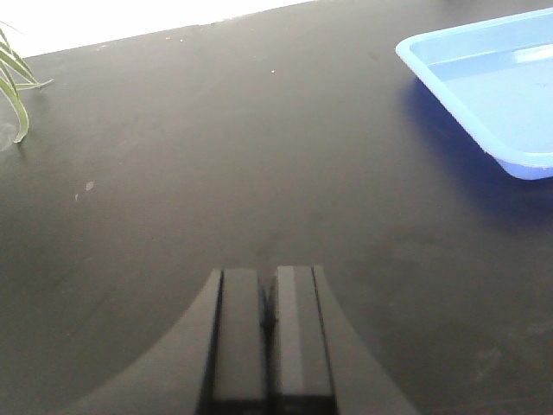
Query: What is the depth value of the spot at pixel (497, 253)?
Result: I'd estimate 26.0 cm.
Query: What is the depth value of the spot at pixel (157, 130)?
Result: I'd estimate 47.3 cm.
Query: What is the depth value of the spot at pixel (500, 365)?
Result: I'd estimate 20.9 cm.
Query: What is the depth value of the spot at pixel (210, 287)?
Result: I'd estimate 10.3 cm.
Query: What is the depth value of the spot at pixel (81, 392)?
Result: I'd estimate 23.7 cm.
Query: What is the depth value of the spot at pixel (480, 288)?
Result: I'd estimate 24.4 cm.
